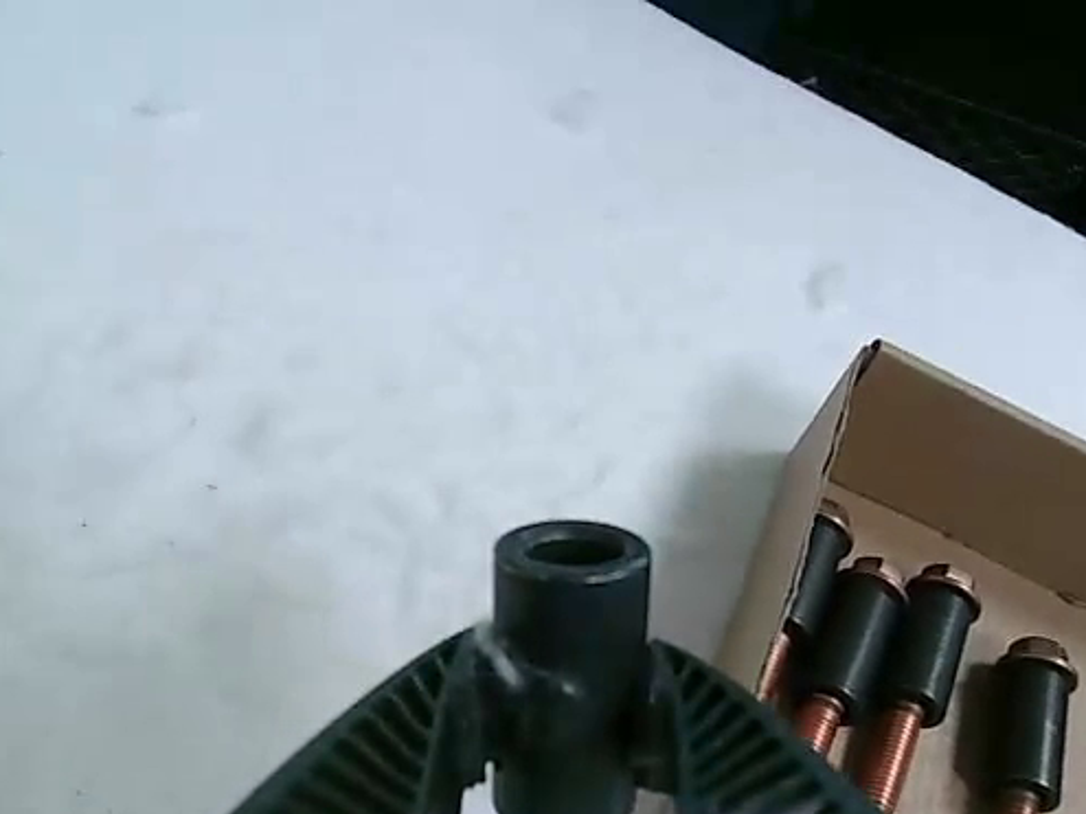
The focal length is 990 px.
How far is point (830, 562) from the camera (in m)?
0.247
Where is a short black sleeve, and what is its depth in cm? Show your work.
Location: (564, 773)
Edges: (480, 683), (651, 679)
Apparent span = sqrt((651 - 480)^2 + (683 - 679)^2) = 171 px
Real span ≈ 2.2 cm
Depth = focal length * real span / apparent span = 990 * 2.2 / 171 = 12.7 cm
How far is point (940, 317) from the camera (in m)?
0.346
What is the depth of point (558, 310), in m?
0.298
